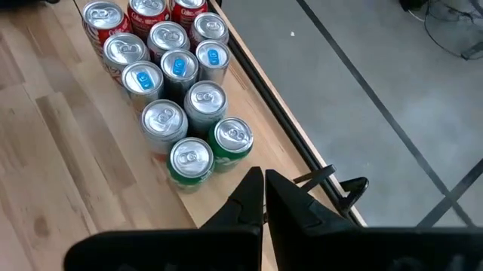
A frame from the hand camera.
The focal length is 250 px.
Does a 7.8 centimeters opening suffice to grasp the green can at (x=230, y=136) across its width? Yep.
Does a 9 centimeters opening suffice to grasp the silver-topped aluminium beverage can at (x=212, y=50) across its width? Yep.
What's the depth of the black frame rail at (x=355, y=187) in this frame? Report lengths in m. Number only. 0.534
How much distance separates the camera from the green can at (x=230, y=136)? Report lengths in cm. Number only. 34.0
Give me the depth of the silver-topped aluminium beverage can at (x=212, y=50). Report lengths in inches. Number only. 14.6
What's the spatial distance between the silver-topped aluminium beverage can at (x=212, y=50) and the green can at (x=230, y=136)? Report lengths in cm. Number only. 13.8
